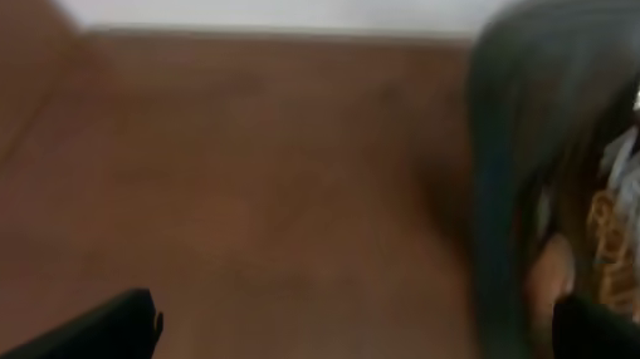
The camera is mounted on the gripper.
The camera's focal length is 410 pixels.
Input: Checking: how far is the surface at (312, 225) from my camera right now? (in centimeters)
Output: 48.4cm
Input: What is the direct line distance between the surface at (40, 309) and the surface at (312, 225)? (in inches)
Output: 13.2in
